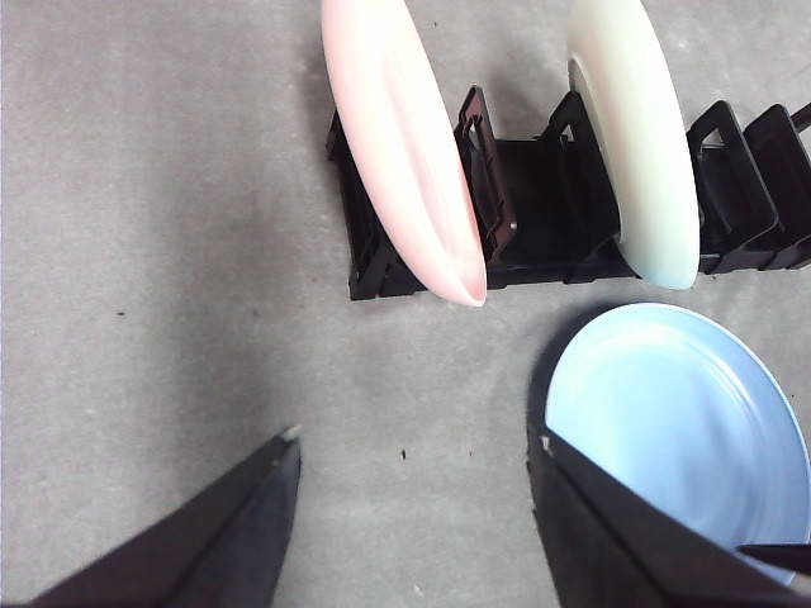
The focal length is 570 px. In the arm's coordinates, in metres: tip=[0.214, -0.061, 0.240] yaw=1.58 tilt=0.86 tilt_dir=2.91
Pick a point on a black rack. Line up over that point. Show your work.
Black rack: pixel (531, 217)
Where the gripper would land: (311, 538)
Offset right in the image: about 0.142 m
Offset up in the image: about 0.220 m
Image right, in the arm's axes = (cos(yaw), sin(yaw)) = (cos(1.58), sin(1.58)) = (-0.009, 1.000)
Image up, in the arm's axes = (-sin(yaw), cos(yaw)) = (-1.000, -0.009)
Move = offset right * image right + offset up * image up = 0.142 * (-0.009, 1.000) + 0.220 * (-1.000, -0.009) = (-0.221, 0.140) m
Goal = tip + move = (0.214, -0.061) + (-0.221, 0.140) = (-0.007, 0.079) m
Length of the move = sqrt((-0.221)^2 + 0.140^2) = 0.262 m
Lined up before the move (within 0.02 m)? 0.262 >= 0.02, so no
